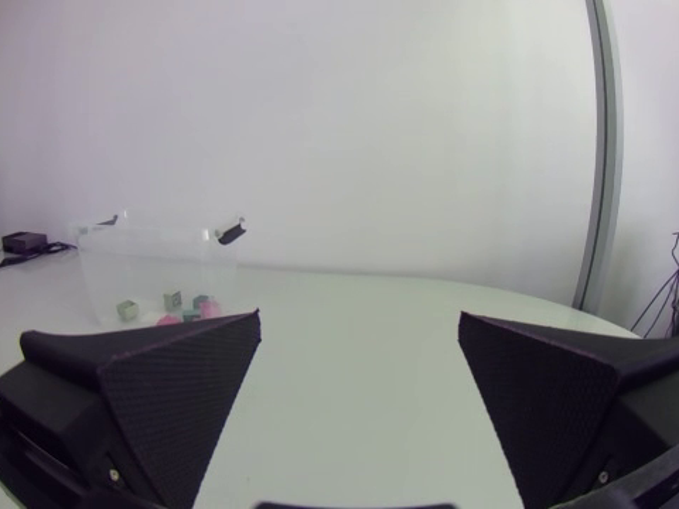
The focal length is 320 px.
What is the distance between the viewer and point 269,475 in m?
0.237

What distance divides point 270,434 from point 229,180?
65.4 cm

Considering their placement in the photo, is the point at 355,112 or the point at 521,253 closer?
the point at 355,112

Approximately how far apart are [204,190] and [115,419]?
2.758 feet

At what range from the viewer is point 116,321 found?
1.477ft

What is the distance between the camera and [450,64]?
26.37 inches

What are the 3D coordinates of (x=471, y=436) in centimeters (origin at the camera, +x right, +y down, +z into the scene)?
(13.6, 19.6, 28.2)

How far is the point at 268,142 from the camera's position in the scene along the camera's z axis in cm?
75.2

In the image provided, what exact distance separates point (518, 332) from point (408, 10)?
0.864 metres

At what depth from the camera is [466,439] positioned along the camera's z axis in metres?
0.278

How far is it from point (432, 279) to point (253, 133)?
593 millimetres

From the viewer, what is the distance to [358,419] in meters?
0.320

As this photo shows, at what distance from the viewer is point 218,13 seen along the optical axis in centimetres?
65.5

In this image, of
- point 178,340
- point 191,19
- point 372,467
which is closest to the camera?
point 178,340

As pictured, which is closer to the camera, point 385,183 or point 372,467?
point 372,467

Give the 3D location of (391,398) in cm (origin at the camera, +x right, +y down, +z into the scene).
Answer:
(5.9, 17.2, 35.4)

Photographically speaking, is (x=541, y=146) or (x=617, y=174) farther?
(x=541, y=146)

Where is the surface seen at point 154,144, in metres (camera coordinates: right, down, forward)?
(-0.528, -0.300, 0.765)

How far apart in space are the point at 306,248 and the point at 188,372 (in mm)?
757

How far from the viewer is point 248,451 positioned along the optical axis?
26.3 centimetres

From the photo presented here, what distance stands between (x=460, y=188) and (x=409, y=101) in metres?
0.254

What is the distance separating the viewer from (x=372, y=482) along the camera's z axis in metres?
0.234

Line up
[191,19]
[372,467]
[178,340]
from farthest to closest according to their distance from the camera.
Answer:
[191,19]
[372,467]
[178,340]
